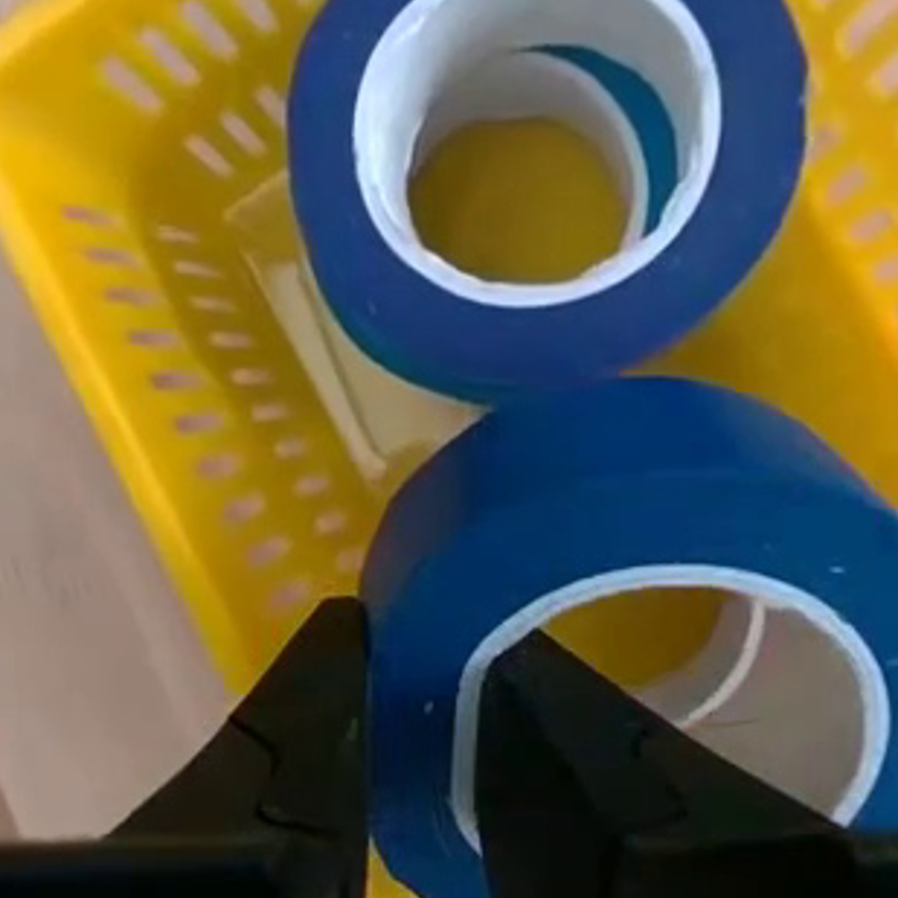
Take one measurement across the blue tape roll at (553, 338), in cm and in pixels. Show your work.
Real size ≈ 5.9 cm
Edge pixels: (292, 175), (797, 175)
Size in pixels = 797 − 292 = 505 px
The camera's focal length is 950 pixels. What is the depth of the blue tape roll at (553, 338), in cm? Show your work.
Depth = focal length × real size / size in pixels = 950 × 5.9 / 505 = 11.1 cm
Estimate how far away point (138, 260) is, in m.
0.145
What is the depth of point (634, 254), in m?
0.109
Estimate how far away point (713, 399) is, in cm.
9.4
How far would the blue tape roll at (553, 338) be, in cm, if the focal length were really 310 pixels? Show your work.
Depth = focal length × real size / size in pixels = 310 × 5.9 / 505 = 3.6 cm
